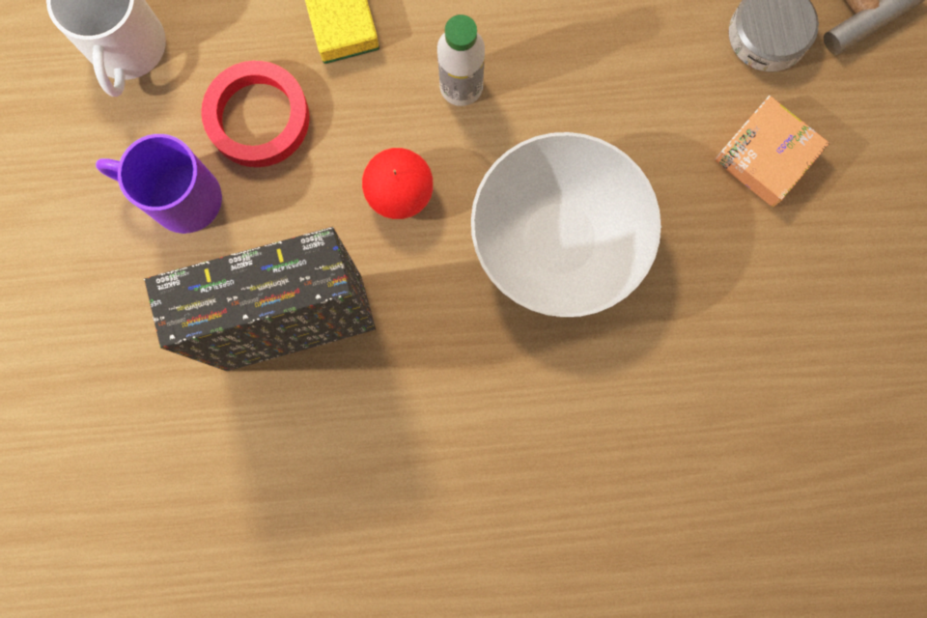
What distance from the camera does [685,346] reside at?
939 mm

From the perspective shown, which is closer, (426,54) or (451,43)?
(451,43)

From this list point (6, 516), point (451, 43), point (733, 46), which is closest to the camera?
point (451, 43)

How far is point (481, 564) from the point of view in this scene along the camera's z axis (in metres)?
0.906

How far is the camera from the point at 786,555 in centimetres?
90.7

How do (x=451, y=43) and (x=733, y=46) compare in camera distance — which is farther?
(x=733, y=46)

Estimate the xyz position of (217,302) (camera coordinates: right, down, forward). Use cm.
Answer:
(-19.4, -0.5, 73.6)

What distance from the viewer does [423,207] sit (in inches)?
36.53

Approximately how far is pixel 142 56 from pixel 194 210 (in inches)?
7.18

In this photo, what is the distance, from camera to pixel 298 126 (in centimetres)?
95.0

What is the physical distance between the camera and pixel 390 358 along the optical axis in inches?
36.91

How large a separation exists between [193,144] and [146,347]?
0.216 metres

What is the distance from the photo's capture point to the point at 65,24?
0.924 m

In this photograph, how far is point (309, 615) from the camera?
89.9cm

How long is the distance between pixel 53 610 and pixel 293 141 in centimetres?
51.4

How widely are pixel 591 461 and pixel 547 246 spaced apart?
21.9 cm

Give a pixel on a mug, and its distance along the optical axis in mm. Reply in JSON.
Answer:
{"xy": [115, 46], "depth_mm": 913}

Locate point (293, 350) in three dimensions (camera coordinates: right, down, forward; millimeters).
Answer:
(-168, 40, 920)
